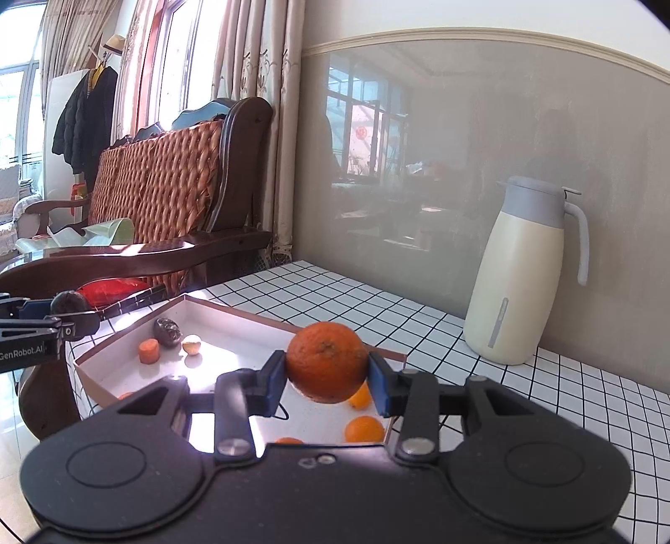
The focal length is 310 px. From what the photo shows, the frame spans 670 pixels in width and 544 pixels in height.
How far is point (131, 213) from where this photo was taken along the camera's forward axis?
0.98 m

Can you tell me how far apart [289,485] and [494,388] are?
0.06 metres

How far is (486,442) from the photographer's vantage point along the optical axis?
0.177 ft

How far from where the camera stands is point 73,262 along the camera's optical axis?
1.278 feet

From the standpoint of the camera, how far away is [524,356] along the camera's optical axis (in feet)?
1.30

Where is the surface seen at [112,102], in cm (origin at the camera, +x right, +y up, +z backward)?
(-151.2, 127.4, -152.1)

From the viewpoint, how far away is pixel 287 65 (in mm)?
623

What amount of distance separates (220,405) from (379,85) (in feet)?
2.21

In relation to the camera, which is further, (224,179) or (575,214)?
(224,179)

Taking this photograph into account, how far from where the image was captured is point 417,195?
577 mm

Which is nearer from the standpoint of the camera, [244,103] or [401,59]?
[401,59]

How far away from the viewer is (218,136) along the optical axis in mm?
657

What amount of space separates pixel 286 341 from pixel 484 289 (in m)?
0.29

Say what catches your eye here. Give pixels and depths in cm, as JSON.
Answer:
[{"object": "dark fruit", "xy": [168, 332], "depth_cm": 37.0}, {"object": "pale fruit", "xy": [191, 344], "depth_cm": 36.3}]

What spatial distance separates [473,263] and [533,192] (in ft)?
0.71

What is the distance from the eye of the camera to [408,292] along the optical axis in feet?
2.09

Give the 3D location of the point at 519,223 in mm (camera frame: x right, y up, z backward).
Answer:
(256, 82, -358)

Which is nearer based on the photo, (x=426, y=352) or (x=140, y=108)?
(x=426, y=352)
